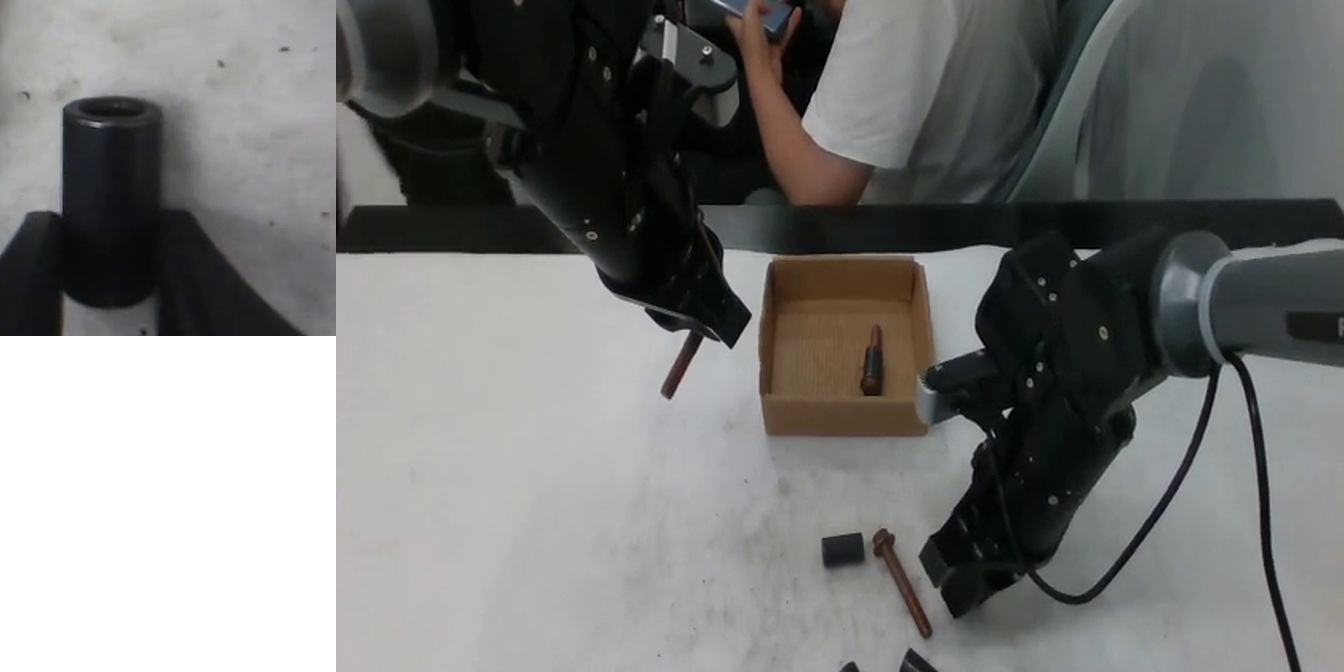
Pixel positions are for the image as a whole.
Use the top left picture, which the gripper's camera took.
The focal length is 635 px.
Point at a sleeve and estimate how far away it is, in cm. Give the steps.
Pixel: (110, 167)
Edges: (109, 308), (113, 97)
Apparent span = √((113 − 109)² + (308 − 97)²) = 211 px
True span ≈ 3.6 cm
Distance from the camera = focal length × true span / apparent span = 635 × 3.6 / 211 = 10.8 cm
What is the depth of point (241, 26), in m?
0.111
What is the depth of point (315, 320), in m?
0.117
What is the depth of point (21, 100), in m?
0.125
